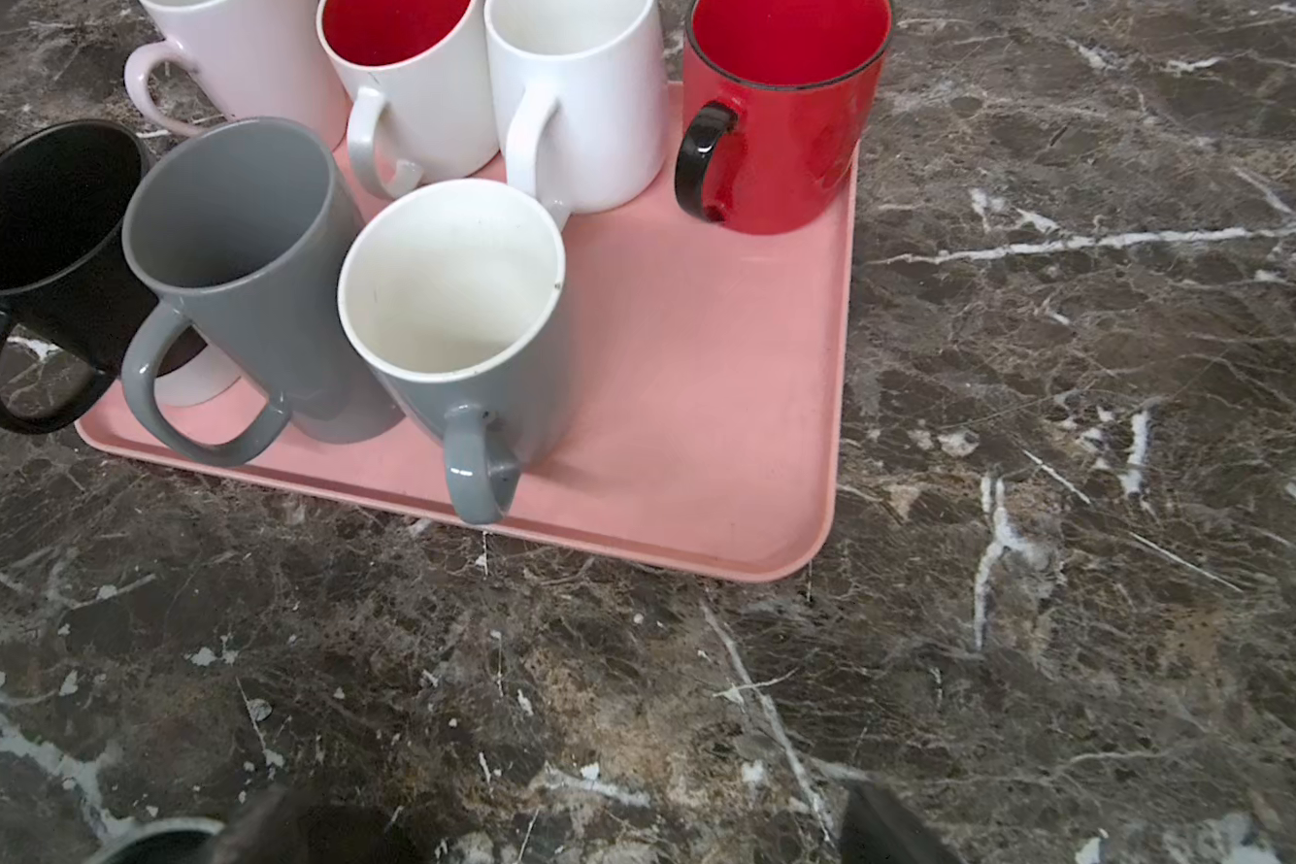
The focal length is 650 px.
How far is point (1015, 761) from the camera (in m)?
0.237
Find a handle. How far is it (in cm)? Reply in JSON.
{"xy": [166, 324], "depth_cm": 23.2}
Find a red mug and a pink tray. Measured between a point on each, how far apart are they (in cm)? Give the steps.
Red mug: at (794, 16), depth ~ 31.0 cm
Pink tray: at (690, 470), depth ~ 29.4 cm
Offset across the image ~ 20.9 cm
Depth offset = 31.0 - 29.4 = 1.6 cm
Distance = sqrt(offset across the image**2 + depth offset**2) = sqrt(20.9**2 + 1.6**2) = 21.0 cm
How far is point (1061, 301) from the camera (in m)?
0.309
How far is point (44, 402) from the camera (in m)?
0.361
